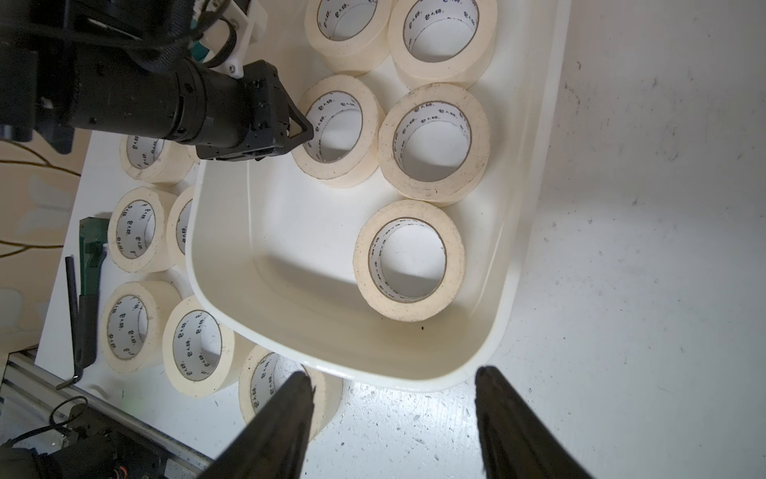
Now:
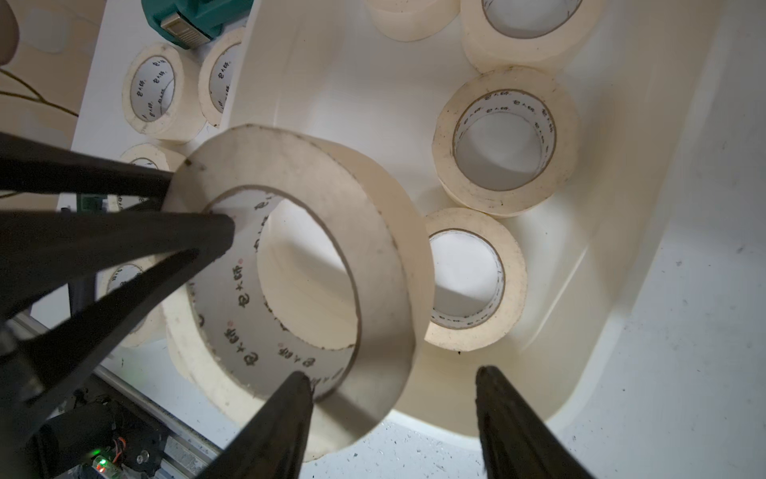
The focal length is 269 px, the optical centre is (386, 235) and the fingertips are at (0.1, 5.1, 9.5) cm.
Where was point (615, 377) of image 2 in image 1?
[556, 328]
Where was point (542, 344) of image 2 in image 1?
[484, 305]
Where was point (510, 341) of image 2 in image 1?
[460, 308]
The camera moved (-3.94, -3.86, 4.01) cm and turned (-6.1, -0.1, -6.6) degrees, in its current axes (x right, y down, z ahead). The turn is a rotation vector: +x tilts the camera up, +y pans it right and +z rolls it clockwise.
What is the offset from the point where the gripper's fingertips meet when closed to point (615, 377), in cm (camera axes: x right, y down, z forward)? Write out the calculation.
In image 1: (556, 328)
Lens distortion: small
With the camera's turn undone = (556, 328) rotated by (6.1, 0.1, 6.6) degrees = (541, 315)
Shift in x = 541 − 615 = -74 px
Pixels from centre = 541 − 386 = 155 px
Depth = (focal length × move right − pixels from centre × move ahead) ÷ shift = (269 × (-3.94) − 155 × 4.01) ÷ (-74) = (-1059.86 − 621.55) ÷ (-74) = -1681.41 ÷ (-74) = 22.7 cm
Right of the camera ≈ 19.4 cm
Down from the camera ≈ 11.2 cm
Offset = (right, down, depth) − fingertips = (19.4, 11.2, 22.7) − (0.1, 5.1, 9.5) = (19.3, 6.1, 13.2) cm
Between the fingers? no
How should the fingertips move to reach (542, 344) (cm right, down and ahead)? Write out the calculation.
In image 1: (484, 305)
Lens distortion: small
With the camera's turn undone = (484, 305) rotated by (6.1, 0.1, 6.6) degrees = (475, 286)
Shift in x = 475 − 542 = -67 px
Pixels from centre = 475 − 386 = 89 px
Depth = (focal length × move right − pixels from centre × move ahead) ÷ shift = (269 × (-3.94) − 89 × 4.01) ÷ (-67) = (-1059.86 − 356.89) ÷ (-67) = -1416.75 ÷ (-67) = 21.1 cm
Right of the camera ≈ 12.3 cm
Down from the camera ≈ 8.0 cm
Offset = (right, down, depth) − fingertips = (12.3, 8.0, 21.1) − (0.1, 5.1, 9.5) = (12.2, 2.9, 11.6) cm
Between the fingers? no
